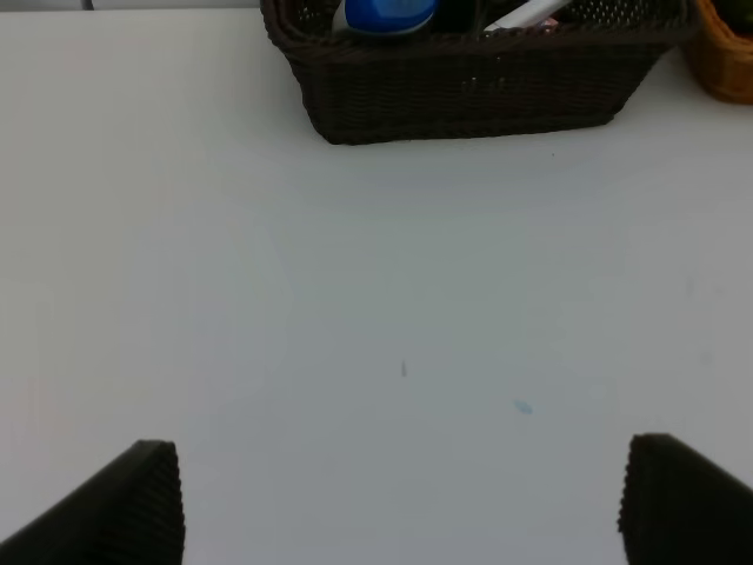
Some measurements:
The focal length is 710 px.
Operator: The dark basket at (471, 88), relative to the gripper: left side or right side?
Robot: Right, that's it.
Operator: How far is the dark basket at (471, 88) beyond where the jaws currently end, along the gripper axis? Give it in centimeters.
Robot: Estimated 40.9 cm.
